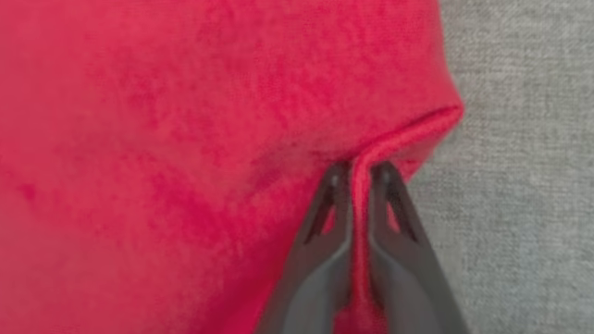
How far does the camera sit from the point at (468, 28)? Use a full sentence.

The picture puts the point at (468, 28) at a depth of 107 mm.

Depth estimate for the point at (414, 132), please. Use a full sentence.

The range from the camera to the point at (414, 132) is 104 mm.

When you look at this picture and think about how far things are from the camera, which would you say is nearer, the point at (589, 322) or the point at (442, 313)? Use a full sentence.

Looking at the point at (589, 322) and the point at (442, 313), what sits nearer the lens is the point at (442, 313).

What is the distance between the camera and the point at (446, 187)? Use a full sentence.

As far as I can tell, the point at (446, 187) is 111 mm from the camera.

